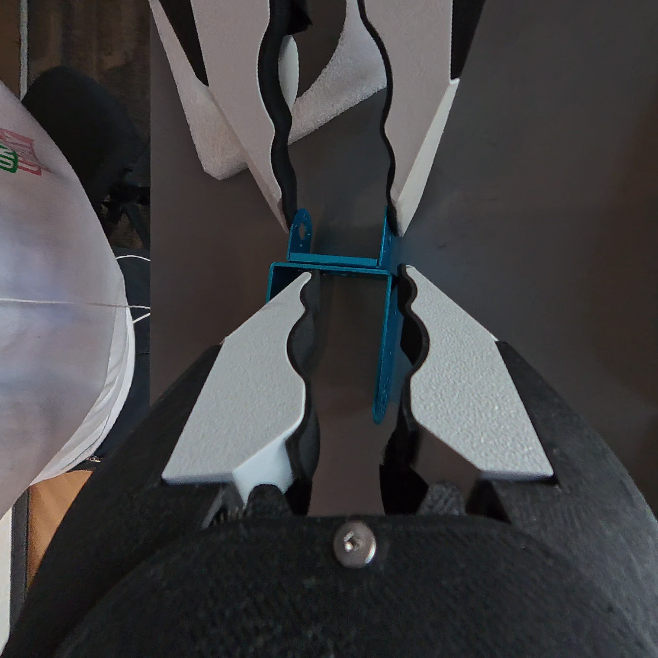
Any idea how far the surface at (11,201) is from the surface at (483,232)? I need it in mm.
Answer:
309 millimetres
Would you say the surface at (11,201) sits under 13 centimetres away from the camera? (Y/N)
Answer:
N
